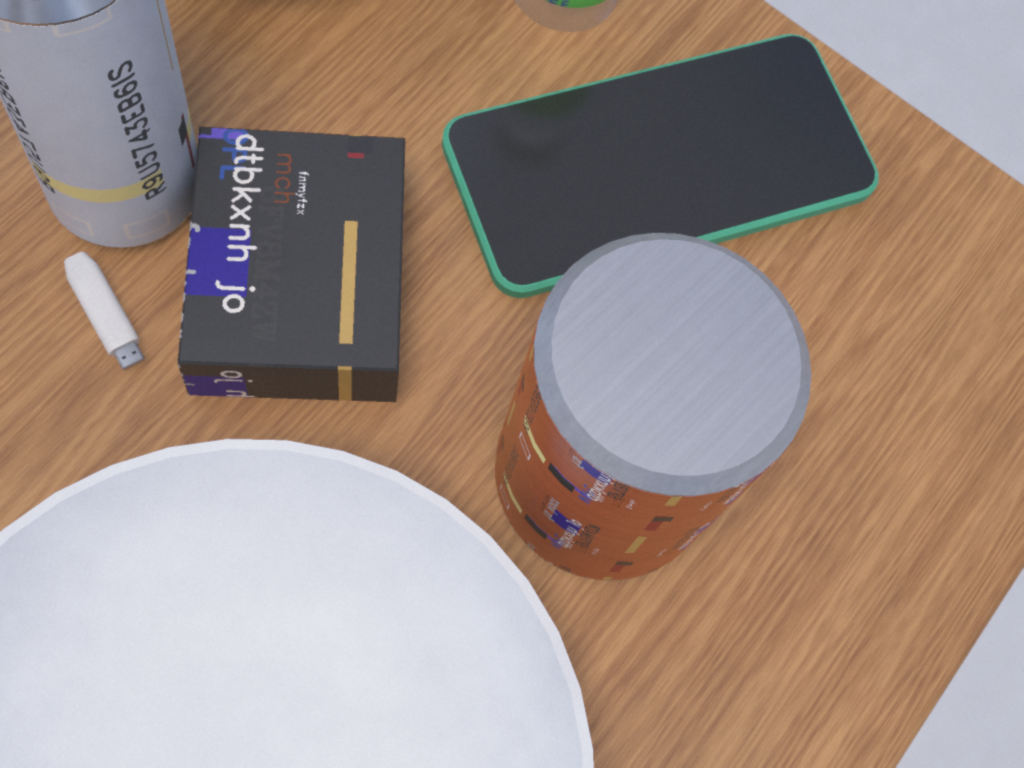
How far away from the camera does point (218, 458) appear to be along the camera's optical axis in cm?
38.0

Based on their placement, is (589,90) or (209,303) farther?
(589,90)

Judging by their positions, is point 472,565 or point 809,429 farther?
point 809,429

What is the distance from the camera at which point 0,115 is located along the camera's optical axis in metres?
0.460

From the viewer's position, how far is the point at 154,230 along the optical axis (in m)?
0.439

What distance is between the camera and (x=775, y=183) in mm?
477

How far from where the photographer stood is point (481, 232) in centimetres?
45.7

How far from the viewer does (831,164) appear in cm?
48.2

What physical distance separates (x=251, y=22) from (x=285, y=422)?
0.522 feet

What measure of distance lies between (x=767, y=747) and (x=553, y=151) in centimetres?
21.9

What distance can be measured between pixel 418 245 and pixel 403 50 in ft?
0.268

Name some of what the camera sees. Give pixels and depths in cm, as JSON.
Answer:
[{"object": "box", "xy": [294, 266], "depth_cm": 41.9}, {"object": "plug", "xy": [103, 310], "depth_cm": 43.2}]

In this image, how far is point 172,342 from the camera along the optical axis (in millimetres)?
438

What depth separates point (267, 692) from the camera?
1.303ft

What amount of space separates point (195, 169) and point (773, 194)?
206 millimetres

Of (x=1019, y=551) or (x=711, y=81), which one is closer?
(x=1019, y=551)

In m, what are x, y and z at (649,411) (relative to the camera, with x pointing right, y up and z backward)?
(0.035, -0.007, -0.329)

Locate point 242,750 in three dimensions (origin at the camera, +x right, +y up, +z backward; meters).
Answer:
(-0.081, -0.110, -0.390)
